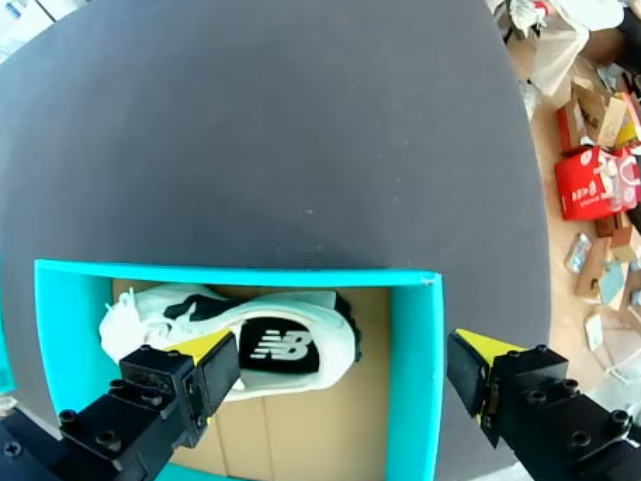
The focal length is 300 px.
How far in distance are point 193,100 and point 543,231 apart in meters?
0.519

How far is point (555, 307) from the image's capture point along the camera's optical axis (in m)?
1.039

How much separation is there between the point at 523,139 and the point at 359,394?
0.410 metres

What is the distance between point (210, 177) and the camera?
13.43 inches

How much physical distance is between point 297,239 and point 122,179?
266 millimetres

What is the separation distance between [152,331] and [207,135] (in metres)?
0.243

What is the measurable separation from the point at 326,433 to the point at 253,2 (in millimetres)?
641

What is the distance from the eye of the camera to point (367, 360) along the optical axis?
31.6 cm

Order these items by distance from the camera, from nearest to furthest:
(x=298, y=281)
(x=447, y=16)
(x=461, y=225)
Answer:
(x=298, y=281) < (x=461, y=225) < (x=447, y=16)

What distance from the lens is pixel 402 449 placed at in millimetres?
243

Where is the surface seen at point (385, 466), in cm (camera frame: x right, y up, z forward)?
(7.7, -29.8, 30.0)

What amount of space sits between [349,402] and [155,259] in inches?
11.43

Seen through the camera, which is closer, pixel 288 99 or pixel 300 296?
pixel 300 296

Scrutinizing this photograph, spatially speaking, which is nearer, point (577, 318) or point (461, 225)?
point (461, 225)

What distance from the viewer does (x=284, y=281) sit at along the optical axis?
18.8 cm

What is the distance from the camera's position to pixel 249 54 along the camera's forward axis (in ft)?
1.172

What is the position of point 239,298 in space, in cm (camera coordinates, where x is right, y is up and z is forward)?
(-9.1, -6.6, 32.1)

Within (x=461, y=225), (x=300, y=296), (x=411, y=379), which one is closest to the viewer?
(x=411, y=379)

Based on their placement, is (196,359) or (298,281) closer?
(196,359)

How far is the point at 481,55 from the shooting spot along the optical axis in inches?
13.88

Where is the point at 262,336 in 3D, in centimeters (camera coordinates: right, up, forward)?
(-5.8, -9.4, 27.6)

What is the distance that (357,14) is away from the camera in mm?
362

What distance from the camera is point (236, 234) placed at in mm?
334
